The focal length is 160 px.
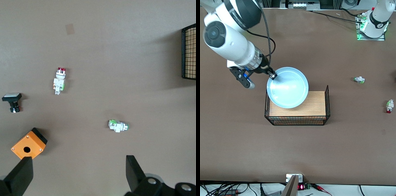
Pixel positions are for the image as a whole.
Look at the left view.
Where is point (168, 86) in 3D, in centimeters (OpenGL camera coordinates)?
(23.9, 3.8, -54.5)

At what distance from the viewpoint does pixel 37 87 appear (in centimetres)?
50.9

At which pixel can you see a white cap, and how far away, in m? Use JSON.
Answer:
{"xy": [12, 101], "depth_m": 0.476}

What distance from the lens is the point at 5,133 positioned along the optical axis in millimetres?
533

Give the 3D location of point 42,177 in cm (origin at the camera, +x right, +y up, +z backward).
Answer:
(-21.2, -30.3, -58.4)

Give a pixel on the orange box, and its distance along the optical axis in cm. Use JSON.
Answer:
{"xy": [29, 143], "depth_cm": 47.6}

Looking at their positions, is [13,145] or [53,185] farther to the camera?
[53,185]

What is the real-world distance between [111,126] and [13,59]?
38.0 centimetres

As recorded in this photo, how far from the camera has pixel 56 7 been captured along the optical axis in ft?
1.518

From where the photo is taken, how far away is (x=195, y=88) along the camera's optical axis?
1.815 ft

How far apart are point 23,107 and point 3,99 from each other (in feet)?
0.220

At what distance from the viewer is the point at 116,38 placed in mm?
497

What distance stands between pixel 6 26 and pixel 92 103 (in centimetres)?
35.4

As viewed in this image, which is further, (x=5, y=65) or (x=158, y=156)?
(x=158, y=156)

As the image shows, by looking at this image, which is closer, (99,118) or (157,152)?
(99,118)

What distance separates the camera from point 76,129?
55.2 centimetres

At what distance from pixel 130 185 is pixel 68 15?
479 mm

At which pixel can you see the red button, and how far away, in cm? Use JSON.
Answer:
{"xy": [59, 80], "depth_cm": 48.1}

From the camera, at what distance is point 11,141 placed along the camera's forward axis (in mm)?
541

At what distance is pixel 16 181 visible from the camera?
0.114 metres
